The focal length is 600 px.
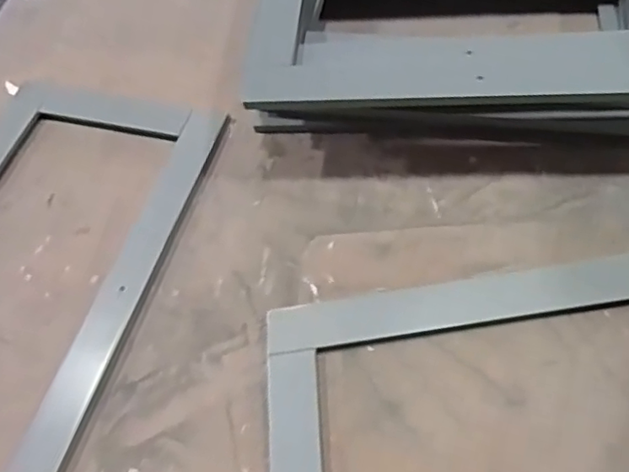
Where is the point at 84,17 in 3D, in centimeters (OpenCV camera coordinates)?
(-26.5, -26.2, 74.2)

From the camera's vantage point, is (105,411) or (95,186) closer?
(105,411)

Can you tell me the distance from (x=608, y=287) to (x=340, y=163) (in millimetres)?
274

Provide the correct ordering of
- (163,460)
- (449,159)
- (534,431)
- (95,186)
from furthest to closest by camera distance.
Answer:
1. (95,186)
2. (449,159)
3. (163,460)
4. (534,431)

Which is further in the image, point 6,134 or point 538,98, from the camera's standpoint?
point 6,134

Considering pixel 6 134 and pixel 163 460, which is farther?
pixel 6 134

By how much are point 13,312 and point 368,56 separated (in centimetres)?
39.3

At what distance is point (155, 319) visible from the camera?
1.838 ft

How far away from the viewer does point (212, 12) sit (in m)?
0.722

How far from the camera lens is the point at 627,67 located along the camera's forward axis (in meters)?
0.463

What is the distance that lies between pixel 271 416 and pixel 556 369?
0.231 meters

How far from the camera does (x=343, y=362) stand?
507 millimetres

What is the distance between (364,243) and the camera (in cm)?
55.0

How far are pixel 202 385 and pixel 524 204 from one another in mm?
323

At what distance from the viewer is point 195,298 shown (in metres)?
0.562

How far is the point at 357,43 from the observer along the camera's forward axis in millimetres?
560

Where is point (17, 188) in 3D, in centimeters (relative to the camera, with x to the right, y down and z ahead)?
(-28.6, -5.1, 64.3)

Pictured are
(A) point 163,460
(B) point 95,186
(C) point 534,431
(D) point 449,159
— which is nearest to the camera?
(C) point 534,431

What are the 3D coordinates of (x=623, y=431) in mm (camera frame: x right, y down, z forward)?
(239, 150, 439)

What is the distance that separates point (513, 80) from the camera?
48.3 cm

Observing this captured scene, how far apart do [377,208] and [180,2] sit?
38.1 centimetres

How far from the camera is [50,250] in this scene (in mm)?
608

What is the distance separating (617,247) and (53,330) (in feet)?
1.661
